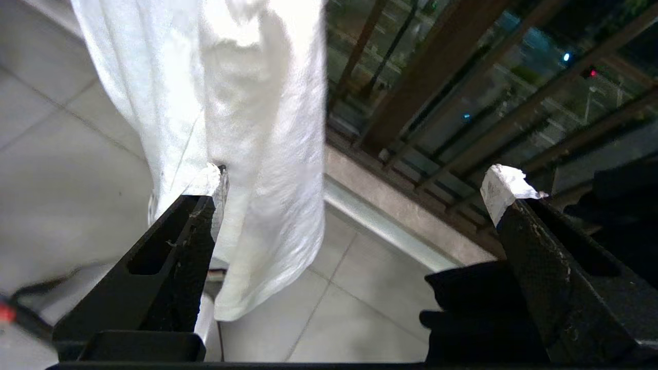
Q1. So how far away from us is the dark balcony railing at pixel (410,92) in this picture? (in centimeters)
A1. Looks like 82.3 cm.

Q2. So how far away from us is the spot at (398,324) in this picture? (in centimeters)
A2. Looks like 107.3 cm.

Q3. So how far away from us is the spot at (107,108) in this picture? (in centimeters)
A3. Looks like 118.8 cm.

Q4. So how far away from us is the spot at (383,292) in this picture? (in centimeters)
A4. Looks like 109.8 cm.

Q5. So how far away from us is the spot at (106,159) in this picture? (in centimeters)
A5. Looks like 112.6 cm.

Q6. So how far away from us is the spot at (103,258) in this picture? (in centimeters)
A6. Looks like 101.5 cm.

